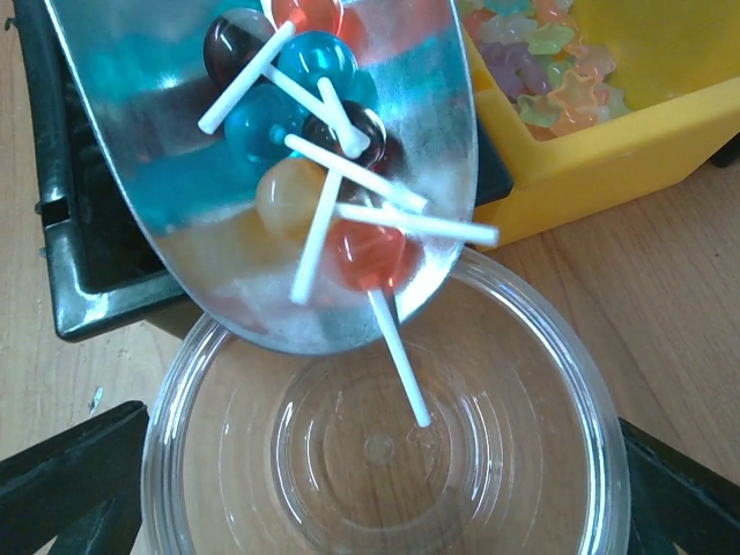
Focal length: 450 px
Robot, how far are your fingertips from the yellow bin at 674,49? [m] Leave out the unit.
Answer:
0.200
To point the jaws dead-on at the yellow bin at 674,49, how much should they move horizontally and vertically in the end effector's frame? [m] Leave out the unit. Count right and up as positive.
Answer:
[0.122, 0.076]
